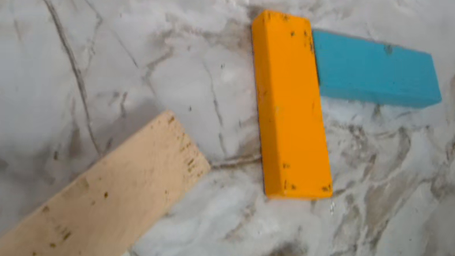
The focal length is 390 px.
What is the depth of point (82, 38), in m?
0.17
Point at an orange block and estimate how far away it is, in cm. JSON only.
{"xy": [289, 99], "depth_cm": 18.7}
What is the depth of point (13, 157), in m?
0.15
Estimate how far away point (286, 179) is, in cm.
17.2
